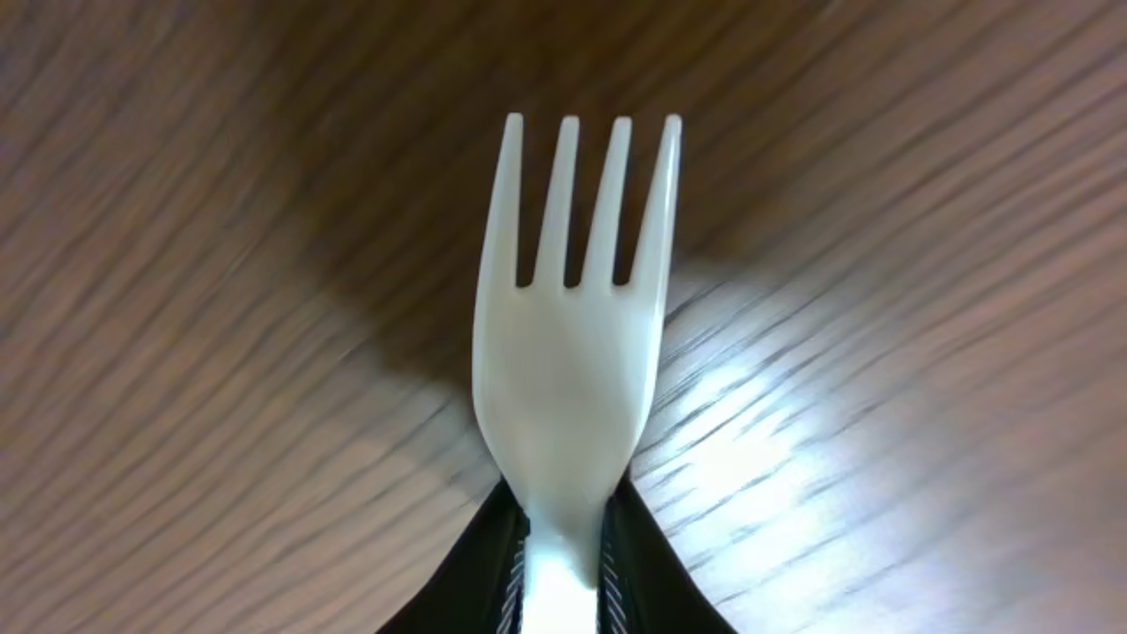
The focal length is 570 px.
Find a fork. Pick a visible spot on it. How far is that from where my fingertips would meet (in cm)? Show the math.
Where the fingertips would meet: at (557, 524), depth ≈ 9.5 cm
Fork: at (566, 340), depth ≈ 7.7 cm
Ahead = object depth - fingertip depth = 7.7 - 9.5 = -1.8 cm
Right of the fingertips ≈ 0.1 cm
Down from the fingertips ≈ -3.1 cm
Straight-line distance = √(ahead² + right² + down²) = √((-1.8)² + 0.1² + (-3.1)²) = 3.6 cm
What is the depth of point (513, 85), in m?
0.066
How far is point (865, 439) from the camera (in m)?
0.085
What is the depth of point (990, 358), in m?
0.078
